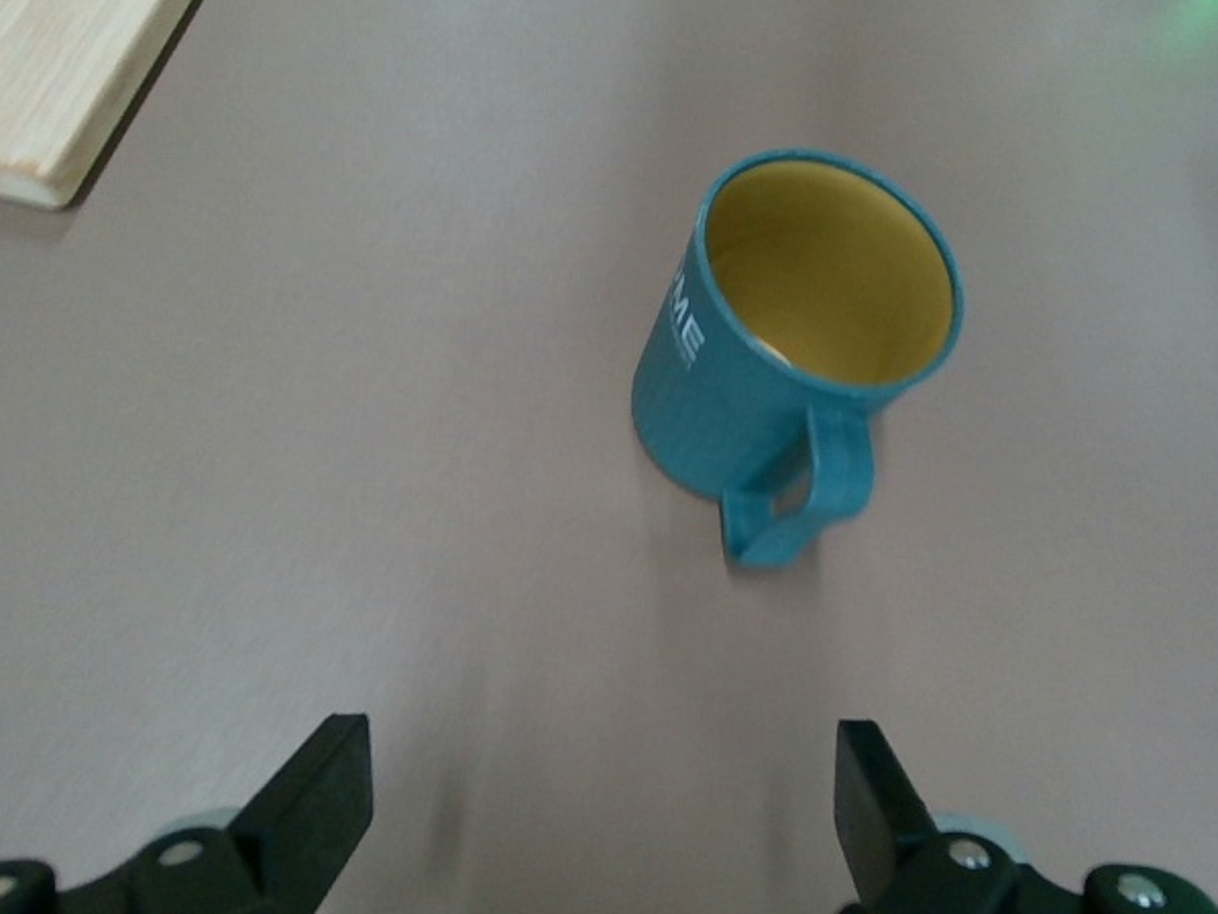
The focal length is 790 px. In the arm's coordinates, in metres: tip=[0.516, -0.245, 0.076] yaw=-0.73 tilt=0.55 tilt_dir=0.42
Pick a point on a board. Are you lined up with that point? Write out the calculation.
Board: pixel (80, 60)
Spot straight below the gripper: (562, 745)
Error right in the image ≈ -0.175 m
Error up in the image ≈ 0.221 m
Image right, in the arm's axes = (cos(yaw), sin(yaw)) = (cos(-0.73), sin(-0.73)) = (0.745, -0.667)
Image up, in the arm's axes = (-sin(yaw), cos(yaw)) = (0.667, 0.745)
Move = error right · image right + error up · image up = -0.175 · (0.745, -0.667) + 0.221 · (0.667, 0.745) = (0.017, 0.281) m
Goal = tip + move = (0.516, -0.245) + (0.017, 0.281) = (0.533, 0.036) m
Length of the move = √(0.017² + 0.281²) = 0.282 m
Lined up (within 0.02 m)? 0.282 ≥ 0.02, so no
